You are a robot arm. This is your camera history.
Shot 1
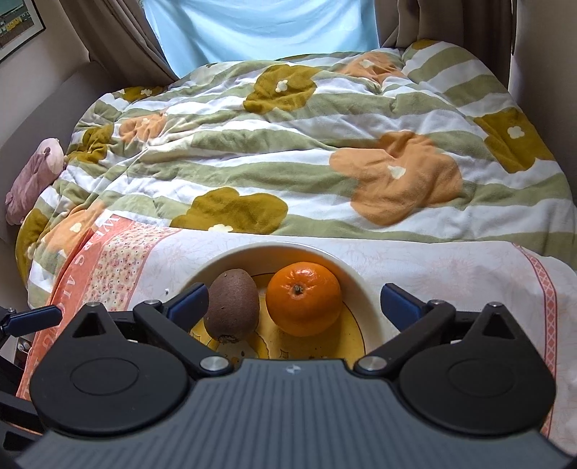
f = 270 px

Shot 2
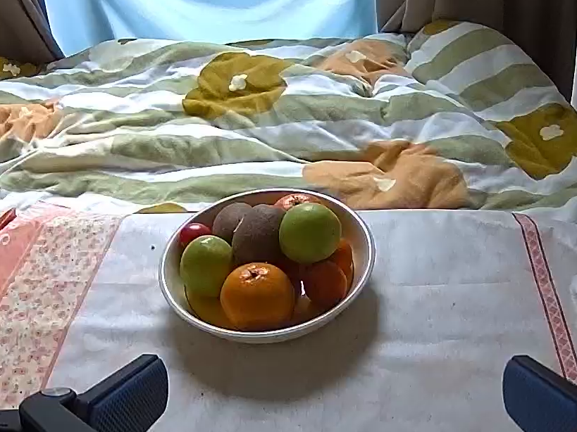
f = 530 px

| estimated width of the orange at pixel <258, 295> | 6.3 cm |
